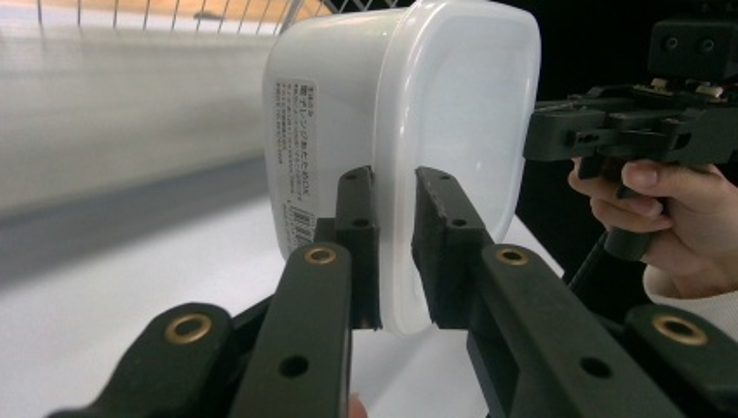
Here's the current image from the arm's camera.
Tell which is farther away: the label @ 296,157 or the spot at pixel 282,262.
the spot at pixel 282,262
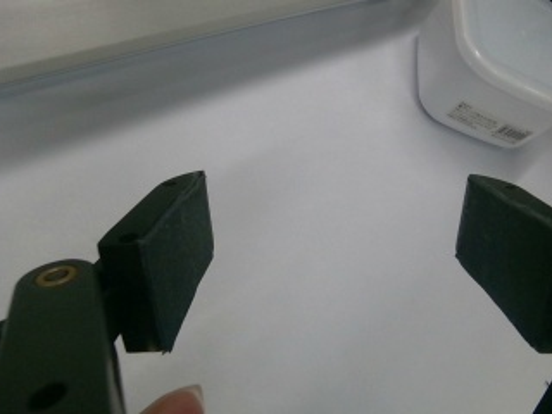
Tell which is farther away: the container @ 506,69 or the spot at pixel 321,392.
the container @ 506,69
